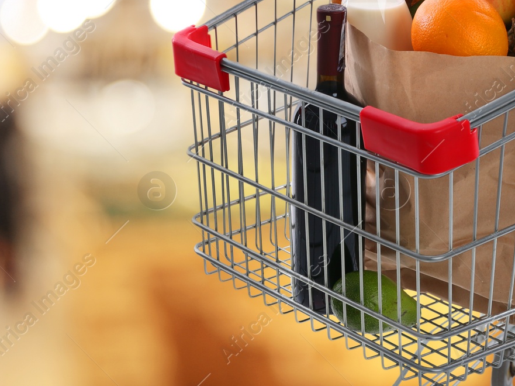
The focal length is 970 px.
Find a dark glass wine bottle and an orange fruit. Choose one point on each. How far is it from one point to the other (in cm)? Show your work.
Dark glass wine bottle: pixel (325, 175), depth ~ 99.3 cm
Orange fruit: pixel (459, 26), depth ~ 89.4 cm
Offset in the image plane ~ 19.0 cm
Depth offset = 99.3 - 89.4 = 9.9 cm
Straight-line distance = sqrt(offset in the image plane**2 + depth offset**2) = sqrt(19.0**2 + 9.9**2) = 21.4 cm
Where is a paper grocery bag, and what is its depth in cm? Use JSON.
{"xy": [483, 187], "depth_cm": 89.5}
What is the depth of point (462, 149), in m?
0.79
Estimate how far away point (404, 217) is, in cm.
93.1
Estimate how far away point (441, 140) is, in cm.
78.6
